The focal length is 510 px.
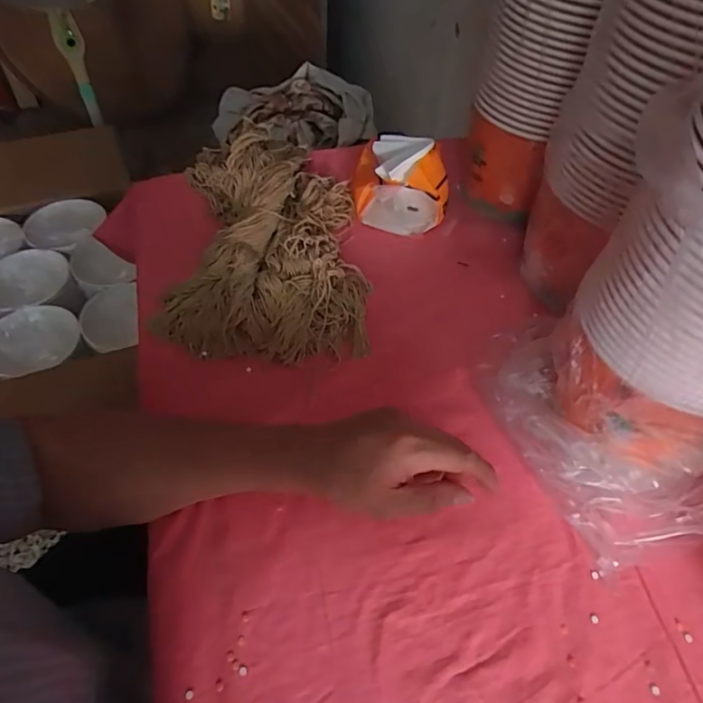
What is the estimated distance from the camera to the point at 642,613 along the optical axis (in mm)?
407

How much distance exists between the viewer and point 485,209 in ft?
2.238

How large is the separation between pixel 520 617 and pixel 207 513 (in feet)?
0.881

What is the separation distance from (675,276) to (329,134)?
106.7 cm

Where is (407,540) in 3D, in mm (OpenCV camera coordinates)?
(48, 162, 434)

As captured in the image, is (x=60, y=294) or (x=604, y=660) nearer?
(x=604, y=660)

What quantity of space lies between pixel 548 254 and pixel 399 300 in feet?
0.569

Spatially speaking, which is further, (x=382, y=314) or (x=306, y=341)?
(x=382, y=314)

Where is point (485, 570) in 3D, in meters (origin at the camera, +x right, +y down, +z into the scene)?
(0.111, 0.181, 0.420)

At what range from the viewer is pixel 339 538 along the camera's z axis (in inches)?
17.08

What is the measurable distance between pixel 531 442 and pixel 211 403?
30.8cm

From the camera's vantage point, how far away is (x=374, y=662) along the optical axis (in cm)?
38.2

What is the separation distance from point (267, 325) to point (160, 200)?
0.307 metres

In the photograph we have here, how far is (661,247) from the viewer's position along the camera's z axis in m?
0.312

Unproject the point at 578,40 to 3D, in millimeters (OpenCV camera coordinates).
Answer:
(220, -301, 491)

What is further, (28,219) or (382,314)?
(28,219)

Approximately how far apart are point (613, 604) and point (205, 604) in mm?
326

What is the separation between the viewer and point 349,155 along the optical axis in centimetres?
75.9

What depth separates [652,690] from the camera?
37.4cm

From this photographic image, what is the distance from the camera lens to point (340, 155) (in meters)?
0.766

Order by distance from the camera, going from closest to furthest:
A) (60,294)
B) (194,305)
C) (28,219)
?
(194,305), (60,294), (28,219)

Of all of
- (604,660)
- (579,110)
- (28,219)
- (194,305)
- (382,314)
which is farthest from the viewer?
(28,219)

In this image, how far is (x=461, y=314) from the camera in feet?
1.967
